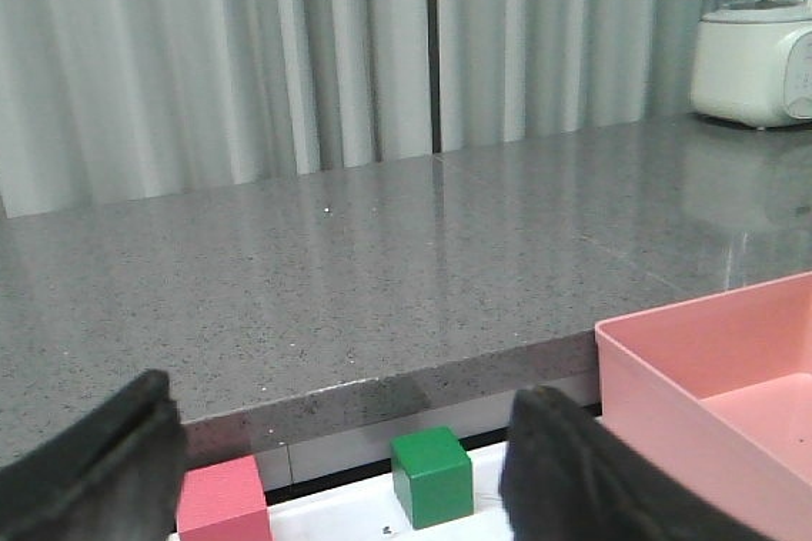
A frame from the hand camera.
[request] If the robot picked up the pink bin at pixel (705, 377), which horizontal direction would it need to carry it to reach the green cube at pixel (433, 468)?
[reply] Left
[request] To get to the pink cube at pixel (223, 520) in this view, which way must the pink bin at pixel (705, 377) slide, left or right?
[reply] Left
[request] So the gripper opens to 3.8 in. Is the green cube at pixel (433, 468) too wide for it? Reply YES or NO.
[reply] NO
